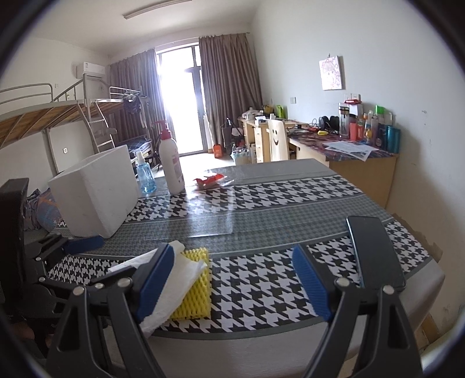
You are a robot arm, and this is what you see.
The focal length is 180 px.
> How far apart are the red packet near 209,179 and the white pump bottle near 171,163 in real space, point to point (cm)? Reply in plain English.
Measured in 3D, the distance from the red packet near 209,179 to the white pump bottle near 171,163 is 10.6 cm.
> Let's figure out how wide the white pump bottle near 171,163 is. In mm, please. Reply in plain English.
The white pump bottle near 171,163 measures 46 mm across.
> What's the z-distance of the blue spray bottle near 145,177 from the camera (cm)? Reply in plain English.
In camera coordinates, the blue spray bottle near 145,177 has a depth of 47.2 cm.
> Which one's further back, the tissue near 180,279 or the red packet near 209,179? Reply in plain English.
In this photo, of the tissue near 180,279 and the red packet near 209,179, the more distant one is the red packet.
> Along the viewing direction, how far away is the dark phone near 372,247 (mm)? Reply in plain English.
Relative to the camera, the dark phone near 372,247 sits at a depth of 197 mm.
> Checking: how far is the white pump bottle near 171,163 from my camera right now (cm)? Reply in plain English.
The camera is separated from the white pump bottle near 171,163 by 42.1 cm.
